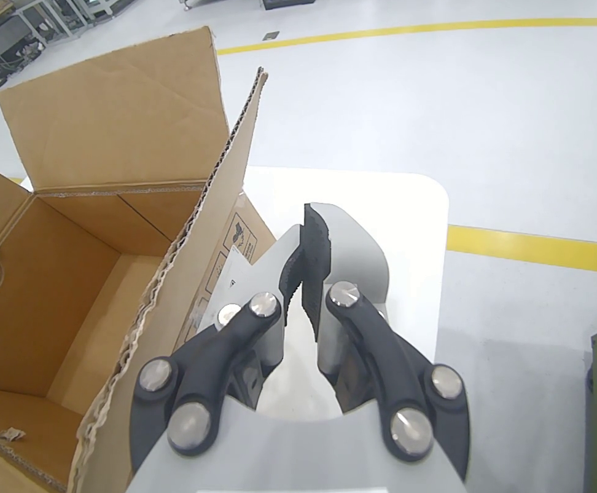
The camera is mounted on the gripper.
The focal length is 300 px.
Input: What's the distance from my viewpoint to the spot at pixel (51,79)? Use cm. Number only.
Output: 27.8
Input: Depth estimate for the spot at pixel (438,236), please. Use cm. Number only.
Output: 35.1
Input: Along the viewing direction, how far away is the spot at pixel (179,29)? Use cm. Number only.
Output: 270.5
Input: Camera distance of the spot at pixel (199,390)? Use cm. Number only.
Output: 6.8
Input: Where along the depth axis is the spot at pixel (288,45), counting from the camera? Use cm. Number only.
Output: 195.0
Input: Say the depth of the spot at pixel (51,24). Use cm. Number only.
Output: 373.9
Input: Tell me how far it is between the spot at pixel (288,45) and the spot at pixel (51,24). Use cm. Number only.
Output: 420.1
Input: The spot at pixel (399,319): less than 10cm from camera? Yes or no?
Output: no
